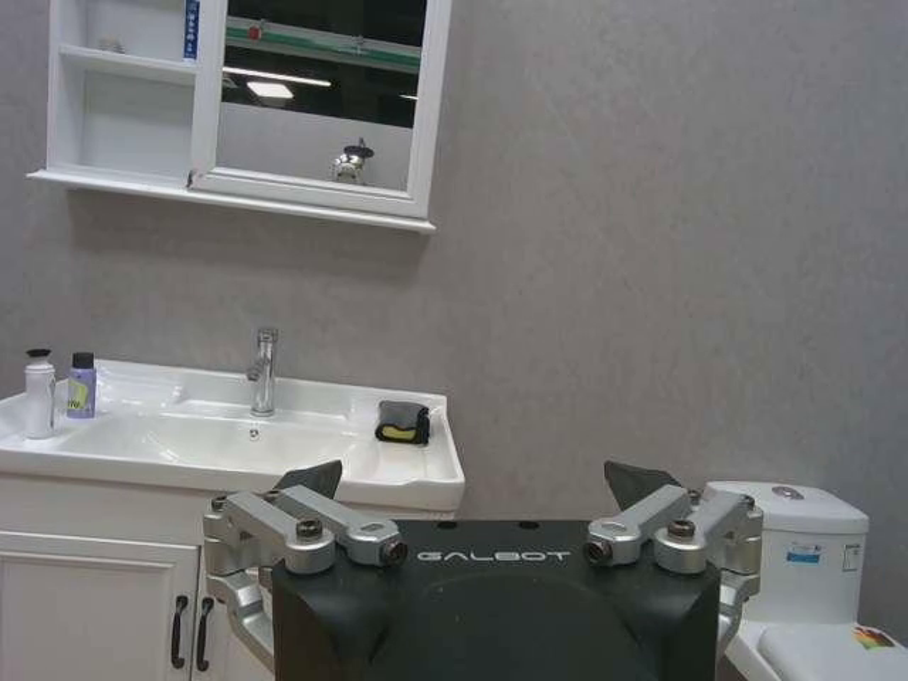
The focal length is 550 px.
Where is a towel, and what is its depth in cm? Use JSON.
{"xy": [402, 420], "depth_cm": 113.8}
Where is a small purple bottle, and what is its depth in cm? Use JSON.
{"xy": [82, 386], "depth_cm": 102.0}
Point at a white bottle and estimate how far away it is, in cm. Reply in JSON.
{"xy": [41, 392], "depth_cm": 89.6}
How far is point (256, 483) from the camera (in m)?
0.80
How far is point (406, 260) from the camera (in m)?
1.25
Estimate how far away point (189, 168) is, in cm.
118.4
